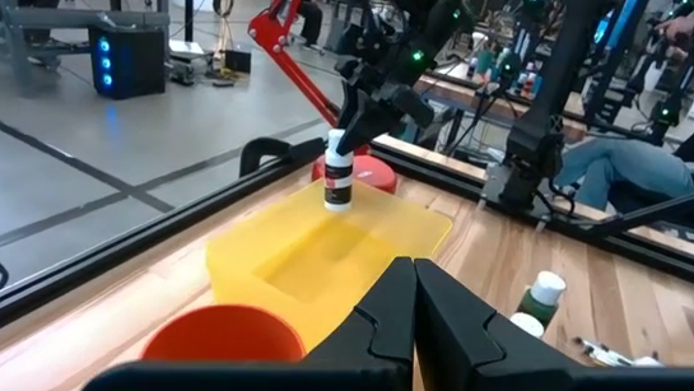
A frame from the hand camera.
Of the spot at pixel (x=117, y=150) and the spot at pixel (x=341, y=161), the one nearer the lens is the spot at pixel (x=341, y=161).
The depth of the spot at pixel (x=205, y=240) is 20.0 in.
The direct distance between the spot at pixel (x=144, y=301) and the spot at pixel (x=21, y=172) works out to 85.8 in.
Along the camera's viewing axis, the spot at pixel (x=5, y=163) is 83.8 in out.
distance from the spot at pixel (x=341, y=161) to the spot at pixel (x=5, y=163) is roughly 92.2 in
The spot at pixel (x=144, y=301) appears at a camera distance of 16.0 in.
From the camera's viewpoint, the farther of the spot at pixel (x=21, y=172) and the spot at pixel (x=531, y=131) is the spot at pixel (x=21, y=172).
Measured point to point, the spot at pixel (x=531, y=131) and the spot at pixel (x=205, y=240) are 20.5 in apart.
